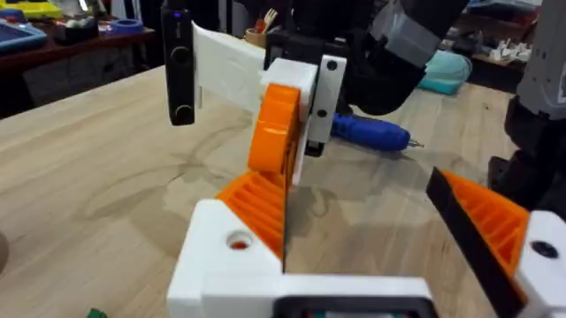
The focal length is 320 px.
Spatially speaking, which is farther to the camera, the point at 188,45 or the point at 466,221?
the point at 188,45

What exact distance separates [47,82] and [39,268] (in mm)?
2396

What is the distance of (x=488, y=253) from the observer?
11.9 centimetres

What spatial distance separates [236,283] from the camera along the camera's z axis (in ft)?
0.290

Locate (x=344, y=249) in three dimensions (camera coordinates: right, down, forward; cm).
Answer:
(7.2, 9.8, 36.1)

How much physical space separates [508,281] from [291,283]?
2.99 inches

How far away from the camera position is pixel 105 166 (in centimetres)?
43.9

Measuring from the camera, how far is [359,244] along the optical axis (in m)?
0.369

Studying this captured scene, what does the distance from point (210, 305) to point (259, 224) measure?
1.42 inches

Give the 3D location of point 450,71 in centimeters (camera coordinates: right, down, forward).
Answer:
(40.5, -21.5, 76.6)

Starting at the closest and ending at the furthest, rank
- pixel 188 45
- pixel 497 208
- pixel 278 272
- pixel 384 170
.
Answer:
pixel 278 272
pixel 497 208
pixel 188 45
pixel 384 170

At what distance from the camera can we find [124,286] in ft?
0.984

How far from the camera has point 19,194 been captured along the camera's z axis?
382 mm

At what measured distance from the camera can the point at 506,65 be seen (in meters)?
1.272

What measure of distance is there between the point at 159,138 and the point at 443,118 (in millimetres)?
554

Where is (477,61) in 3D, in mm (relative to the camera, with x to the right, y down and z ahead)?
(805, -413, 1318)

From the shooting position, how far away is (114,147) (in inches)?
18.80

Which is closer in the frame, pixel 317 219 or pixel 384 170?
pixel 317 219

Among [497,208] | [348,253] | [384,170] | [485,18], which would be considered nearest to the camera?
[497,208]

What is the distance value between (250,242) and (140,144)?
0.437 metres

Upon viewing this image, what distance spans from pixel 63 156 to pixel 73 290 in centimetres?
22.9

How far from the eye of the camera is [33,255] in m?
0.318

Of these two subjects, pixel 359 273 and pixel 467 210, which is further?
pixel 359 273
